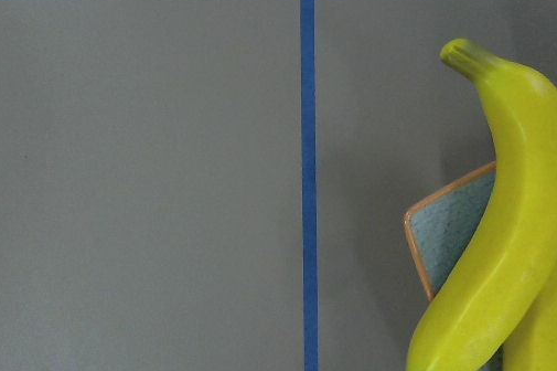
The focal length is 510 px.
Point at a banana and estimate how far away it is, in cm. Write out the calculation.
Position in the image: (501, 272)
Endpoints: (482, 364), (516, 64)
Span in the image = √((516 - 482)² + (364 - 64)²) = 302 px
Real span ≈ 16.3 cm
Distance = focal length · real span / span in the image = 510 · 16.3 / 302 = 27.5 cm
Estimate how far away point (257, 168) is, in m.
0.37
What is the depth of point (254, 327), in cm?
37.3
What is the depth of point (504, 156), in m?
0.28
